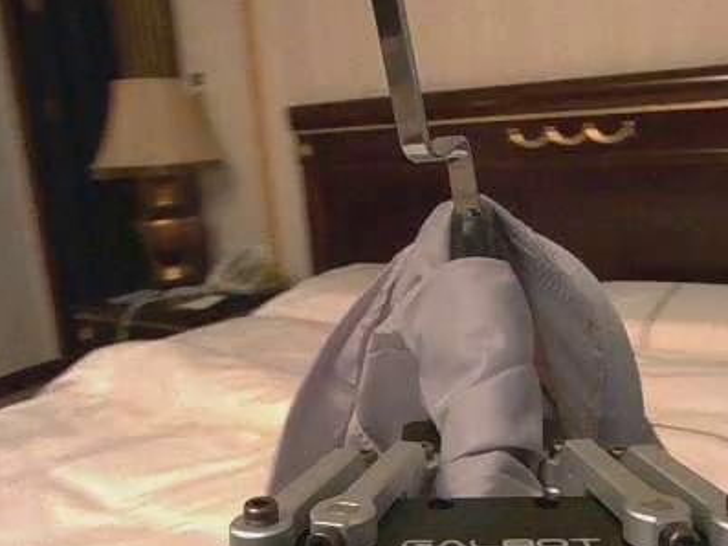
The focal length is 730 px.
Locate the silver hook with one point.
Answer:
(395, 8)

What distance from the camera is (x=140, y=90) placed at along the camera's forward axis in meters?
2.538

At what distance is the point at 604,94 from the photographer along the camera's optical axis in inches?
71.93

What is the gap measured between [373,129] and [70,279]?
2081 millimetres

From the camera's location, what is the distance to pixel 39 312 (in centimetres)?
376.9

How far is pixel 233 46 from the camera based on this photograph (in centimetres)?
265.5

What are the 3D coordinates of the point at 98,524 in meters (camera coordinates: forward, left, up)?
(1.051, 0.369, -0.353)

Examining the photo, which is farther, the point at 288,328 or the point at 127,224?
the point at 127,224

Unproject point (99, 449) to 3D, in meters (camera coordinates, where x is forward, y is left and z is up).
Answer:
(1.316, 0.458, -0.310)

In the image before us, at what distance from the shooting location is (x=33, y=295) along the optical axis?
12.270ft

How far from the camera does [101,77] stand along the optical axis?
11.431 ft

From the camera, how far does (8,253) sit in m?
3.634

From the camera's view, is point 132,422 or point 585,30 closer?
point 132,422

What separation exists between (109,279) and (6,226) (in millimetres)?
519

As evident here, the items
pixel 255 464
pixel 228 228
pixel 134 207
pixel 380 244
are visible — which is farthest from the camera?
pixel 134 207

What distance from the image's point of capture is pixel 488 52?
2066 mm

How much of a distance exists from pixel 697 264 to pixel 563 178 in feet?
1.395

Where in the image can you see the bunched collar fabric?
(483,372)

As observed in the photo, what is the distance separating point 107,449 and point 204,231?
5.192 ft
